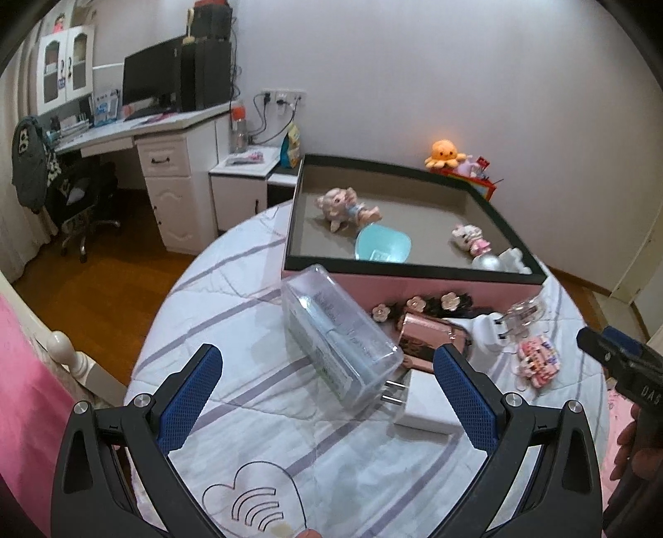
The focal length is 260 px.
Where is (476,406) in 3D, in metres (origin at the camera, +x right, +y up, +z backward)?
(0.050, -0.045, -0.065)

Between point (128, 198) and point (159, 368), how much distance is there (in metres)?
2.233

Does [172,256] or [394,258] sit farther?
[172,256]

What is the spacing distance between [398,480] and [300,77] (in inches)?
58.24

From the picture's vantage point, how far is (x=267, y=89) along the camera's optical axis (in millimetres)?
1099

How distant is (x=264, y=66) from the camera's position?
100.4 cm

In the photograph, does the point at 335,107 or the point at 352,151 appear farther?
the point at 352,151

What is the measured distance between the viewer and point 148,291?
1.043 metres

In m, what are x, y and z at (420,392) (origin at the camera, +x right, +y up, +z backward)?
(0.065, -0.082, -0.152)

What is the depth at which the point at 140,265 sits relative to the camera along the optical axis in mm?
1155

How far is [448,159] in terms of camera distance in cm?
105.8

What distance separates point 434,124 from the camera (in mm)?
1102

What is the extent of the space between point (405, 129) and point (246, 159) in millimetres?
833

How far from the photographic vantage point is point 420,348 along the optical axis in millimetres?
165

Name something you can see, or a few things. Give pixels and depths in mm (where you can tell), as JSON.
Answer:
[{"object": "teal dish", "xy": [383, 248], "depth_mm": 231}, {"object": "clear case", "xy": [336, 331]}, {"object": "pink box", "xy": [414, 286], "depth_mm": 200}]

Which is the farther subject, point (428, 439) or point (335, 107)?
point (335, 107)

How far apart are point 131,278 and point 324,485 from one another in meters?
1.416

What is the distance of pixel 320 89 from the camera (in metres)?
1.079
